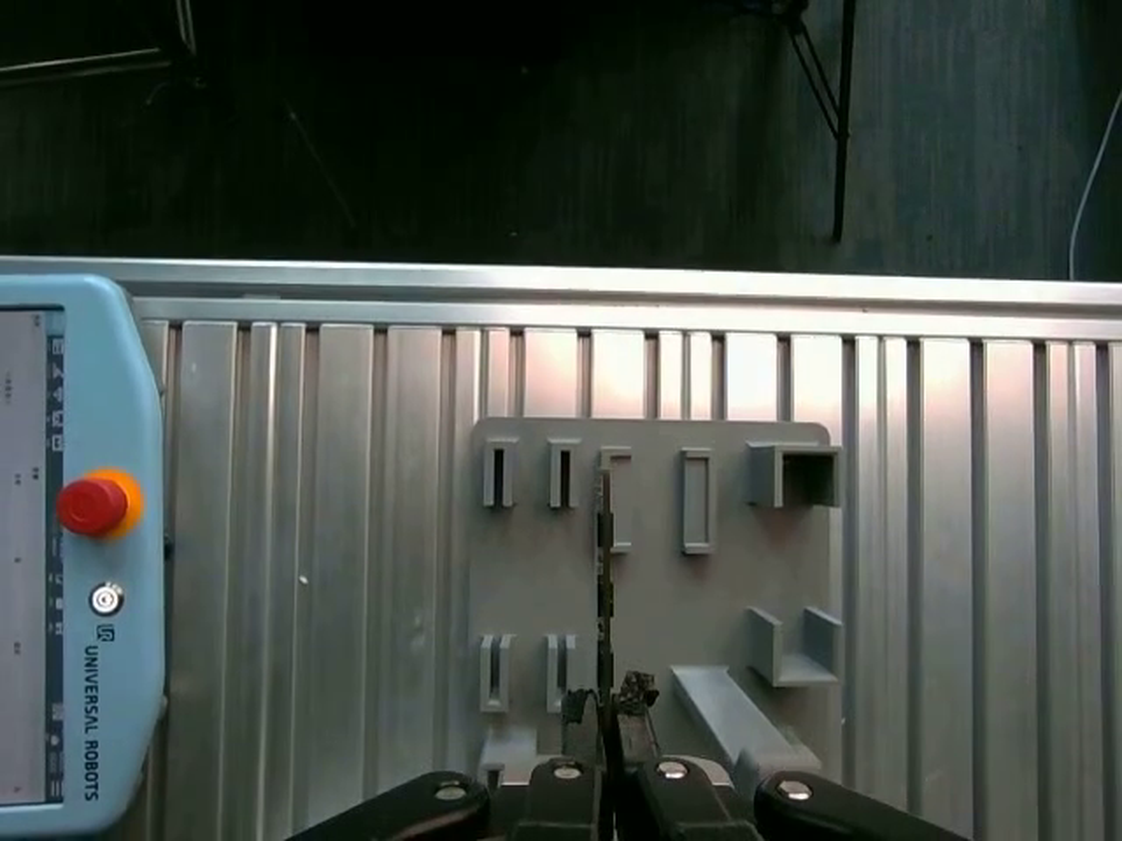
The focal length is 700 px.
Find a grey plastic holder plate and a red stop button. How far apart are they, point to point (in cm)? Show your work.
Grey plastic holder plate: pixel (707, 551), depth ≈ 38.8 cm
Red stop button: pixel (92, 507), depth ≈ 34.2 cm
Offset in the image plane ≈ 31.6 cm
Depth offset = 38.8 − 34.2 = 4.6 cm
Straight-line distance = √(offset in the image plane² + depth offset²) = √(31.6² + 4.6²) = 31.9 cm
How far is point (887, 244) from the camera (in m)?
1.262
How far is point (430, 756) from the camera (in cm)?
39.6
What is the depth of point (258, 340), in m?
0.403
